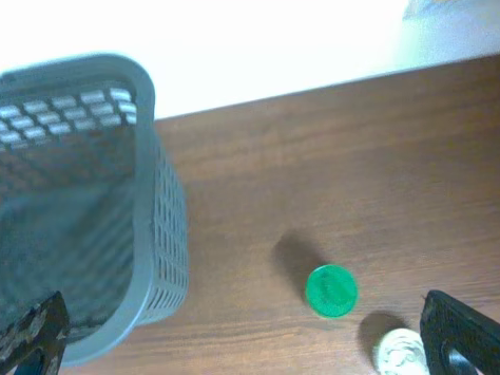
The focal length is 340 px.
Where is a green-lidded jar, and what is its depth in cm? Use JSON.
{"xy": [330, 283], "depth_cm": 43.8}
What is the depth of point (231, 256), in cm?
55.2
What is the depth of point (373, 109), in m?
0.622
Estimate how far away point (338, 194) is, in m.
0.568
